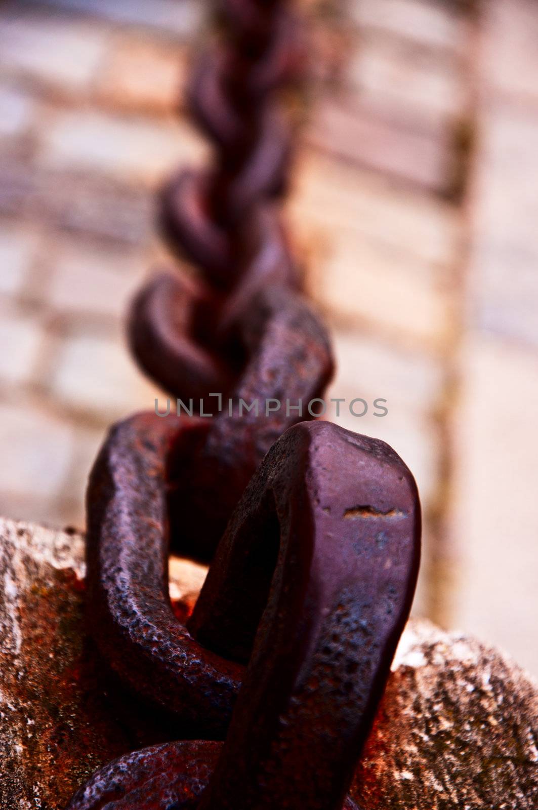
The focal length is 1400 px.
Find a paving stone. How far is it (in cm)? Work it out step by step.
Pixel: (118, 146)
Edge pixels: (42, 141), (206, 151)
Size in pixels = √((206 − 42)² + (151 − 141)²) = 164 px
Actual size ≈ 17.0 cm
Distance = focal length × actual size / size in pixels = 1400 × 17.0 / 164 = 145.1 cm
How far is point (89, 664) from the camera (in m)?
0.679
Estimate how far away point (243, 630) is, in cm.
65.3
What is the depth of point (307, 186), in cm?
143.9
